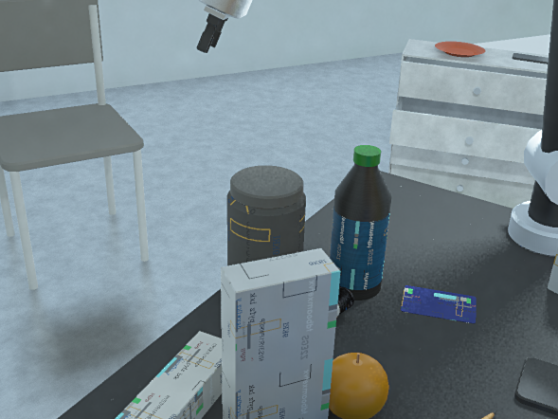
depth offset the point at (111, 345) relative to the box at (278, 342) (metres) = 1.54
depth reading for the bottle at (361, 225) (metres) = 0.76
est. distance the bottle at (361, 225) to the box at (278, 342) (metres) = 0.23
the point at (528, 182) depth beyond the point at (0, 377) (metres) = 0.54
the point at (408, 140) distance to camera (metres) = 2.42
the point at (115, 366) depth estimate (metres) = 2.02
the point at (557, 216) depth value (metres) = 0.89
